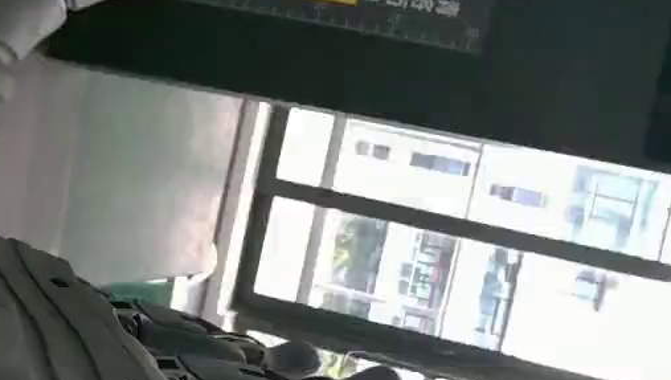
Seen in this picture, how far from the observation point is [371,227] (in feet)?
7.452

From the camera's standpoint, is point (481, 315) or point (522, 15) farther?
point (481, 315)

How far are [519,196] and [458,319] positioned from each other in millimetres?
526

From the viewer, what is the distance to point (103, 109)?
1.584ft

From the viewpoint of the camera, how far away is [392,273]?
2234 millimetres

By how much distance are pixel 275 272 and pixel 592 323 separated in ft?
4.053

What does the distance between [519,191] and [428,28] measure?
6.285 feet

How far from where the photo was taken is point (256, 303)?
2.241 meters

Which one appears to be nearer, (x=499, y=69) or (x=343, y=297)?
(x=499, y=69)

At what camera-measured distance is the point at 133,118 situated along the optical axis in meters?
0.524

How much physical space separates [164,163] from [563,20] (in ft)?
1.333

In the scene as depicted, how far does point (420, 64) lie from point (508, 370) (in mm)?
1925

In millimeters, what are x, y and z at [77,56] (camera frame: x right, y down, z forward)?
(-172, -89, 406)

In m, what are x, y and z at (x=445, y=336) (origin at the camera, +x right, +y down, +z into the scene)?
(0.426, 0.568, 2.150)

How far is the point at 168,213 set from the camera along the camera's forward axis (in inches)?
24.37

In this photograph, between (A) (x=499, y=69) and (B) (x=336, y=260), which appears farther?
(B) (x=336, y=260)

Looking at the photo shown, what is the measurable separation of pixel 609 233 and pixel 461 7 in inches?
77.04

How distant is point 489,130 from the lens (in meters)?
0.336

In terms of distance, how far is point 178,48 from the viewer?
388mm

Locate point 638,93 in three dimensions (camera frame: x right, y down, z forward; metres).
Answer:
(0.171, -0.055, 0.317)

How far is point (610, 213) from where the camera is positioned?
2.049m
